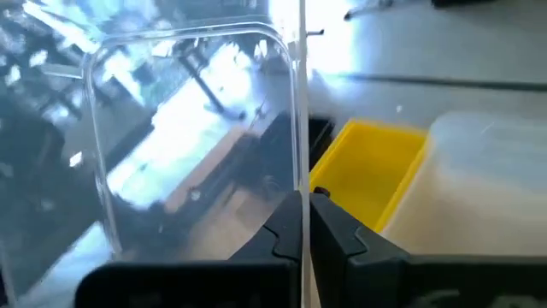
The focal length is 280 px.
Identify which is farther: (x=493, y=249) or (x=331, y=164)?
(x=331, y=164)

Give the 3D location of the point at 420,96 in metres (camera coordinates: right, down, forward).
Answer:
(0.986, -0.410, 1.911)

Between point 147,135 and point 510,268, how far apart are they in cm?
21.3

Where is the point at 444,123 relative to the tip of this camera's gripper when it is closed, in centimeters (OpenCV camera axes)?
(16.5, -5.2, 18.2)

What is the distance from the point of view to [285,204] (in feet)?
0.301

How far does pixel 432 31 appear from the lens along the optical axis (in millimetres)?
2334

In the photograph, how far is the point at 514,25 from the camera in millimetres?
1963

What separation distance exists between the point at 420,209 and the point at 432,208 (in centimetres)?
1.8

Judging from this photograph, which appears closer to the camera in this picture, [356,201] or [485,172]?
[485,172]

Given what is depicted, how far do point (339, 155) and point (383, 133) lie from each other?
6.5cm

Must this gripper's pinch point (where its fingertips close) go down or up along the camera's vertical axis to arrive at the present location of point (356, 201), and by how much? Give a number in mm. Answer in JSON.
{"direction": "down", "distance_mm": 45}

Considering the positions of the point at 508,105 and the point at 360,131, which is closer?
the point at 360,131

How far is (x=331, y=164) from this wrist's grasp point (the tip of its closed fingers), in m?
0.285

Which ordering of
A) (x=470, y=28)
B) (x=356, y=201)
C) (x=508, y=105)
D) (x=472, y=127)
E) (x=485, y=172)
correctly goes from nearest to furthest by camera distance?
1. (x=472, y=127)
2. (x=485, y=172)
3. (x=356, y=201)
4. (x=508, y=105)
5. (x=470, y=28)

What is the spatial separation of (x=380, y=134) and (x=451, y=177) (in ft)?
0.322

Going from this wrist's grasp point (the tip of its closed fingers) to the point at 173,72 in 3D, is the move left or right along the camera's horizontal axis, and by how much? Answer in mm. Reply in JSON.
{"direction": "left", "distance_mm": 87}

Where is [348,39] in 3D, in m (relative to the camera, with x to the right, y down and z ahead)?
(0.715, -1.181, 2.825)

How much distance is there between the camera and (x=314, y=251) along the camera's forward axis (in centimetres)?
8.8

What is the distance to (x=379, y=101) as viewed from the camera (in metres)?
2.054

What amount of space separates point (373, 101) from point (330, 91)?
432mm

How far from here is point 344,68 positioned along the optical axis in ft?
8.291

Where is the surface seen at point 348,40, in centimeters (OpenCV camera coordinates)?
(71.2, -116.8, 281.4)

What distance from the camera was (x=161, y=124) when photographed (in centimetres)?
20.4

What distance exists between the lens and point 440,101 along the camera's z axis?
5.922 ft

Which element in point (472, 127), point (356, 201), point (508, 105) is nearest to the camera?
point (472, 127)

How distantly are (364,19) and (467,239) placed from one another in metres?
3.156

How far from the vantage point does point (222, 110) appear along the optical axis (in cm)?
20.2
